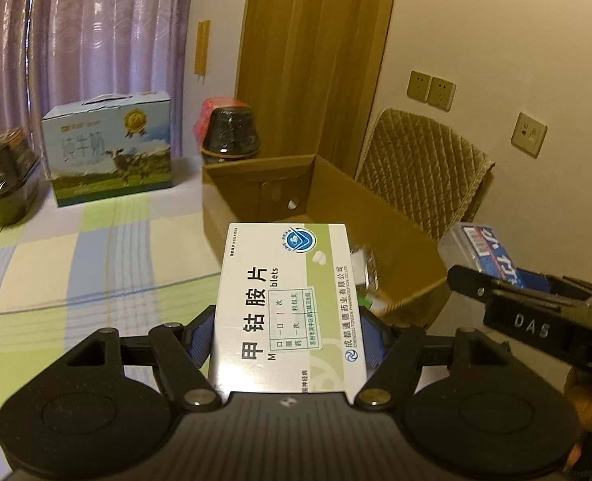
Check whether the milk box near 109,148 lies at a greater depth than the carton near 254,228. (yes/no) Yes.
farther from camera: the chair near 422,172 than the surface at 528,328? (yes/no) Yes.
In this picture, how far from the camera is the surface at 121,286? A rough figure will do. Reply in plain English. From the look of it, the surface at 121,286 is 38cm from the camera.
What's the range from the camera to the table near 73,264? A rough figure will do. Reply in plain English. From the viewpoint of this photo, the table near 73,264 is 38cm away.
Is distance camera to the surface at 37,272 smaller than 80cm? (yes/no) Yes.
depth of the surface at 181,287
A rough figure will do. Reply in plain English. From the look of it, the surface at 181,287 is 40cm from the camera.
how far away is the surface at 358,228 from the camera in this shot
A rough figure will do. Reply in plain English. The picture puts the surface at 358,228 at a depth of 47cm.
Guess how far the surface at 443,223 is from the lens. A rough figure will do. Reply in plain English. From where the picture was taken, the surface at 443,223 is about 73cm away.
